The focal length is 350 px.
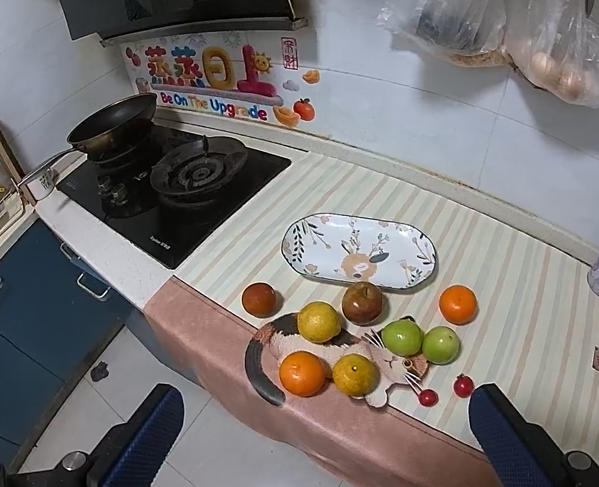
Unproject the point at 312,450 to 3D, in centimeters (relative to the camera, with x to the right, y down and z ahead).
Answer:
(1.7, 34.5, 51.3)

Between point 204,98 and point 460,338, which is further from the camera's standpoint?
point 204,98

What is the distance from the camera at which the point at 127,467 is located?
0.234 feet

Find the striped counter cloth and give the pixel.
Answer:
(520, 296)

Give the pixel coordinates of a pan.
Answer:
[111,125]

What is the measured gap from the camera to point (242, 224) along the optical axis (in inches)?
28.69

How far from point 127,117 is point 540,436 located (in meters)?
1.251

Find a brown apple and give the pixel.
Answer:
[363, 303]

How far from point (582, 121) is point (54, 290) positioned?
160.3 cm

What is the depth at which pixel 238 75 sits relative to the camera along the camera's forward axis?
86.3cm

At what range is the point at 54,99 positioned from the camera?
3.038ft

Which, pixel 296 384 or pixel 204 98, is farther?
pixel 204 98

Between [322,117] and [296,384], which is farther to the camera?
[322,117]

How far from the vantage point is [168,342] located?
630 millimetres

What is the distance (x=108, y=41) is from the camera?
2.977 ft

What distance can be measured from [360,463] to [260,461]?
32.08 inches

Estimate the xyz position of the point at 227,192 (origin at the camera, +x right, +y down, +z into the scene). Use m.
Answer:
(-0.169, -0.120, 0.802)

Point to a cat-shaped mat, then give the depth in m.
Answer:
[384,365], 0.490 m

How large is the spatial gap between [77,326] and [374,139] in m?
1.328

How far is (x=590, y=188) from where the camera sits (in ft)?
1.629

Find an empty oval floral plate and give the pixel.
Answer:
(358, 252)

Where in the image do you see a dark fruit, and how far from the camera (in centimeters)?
(259, 300), 53.9 centimeters

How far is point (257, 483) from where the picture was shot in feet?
3.301
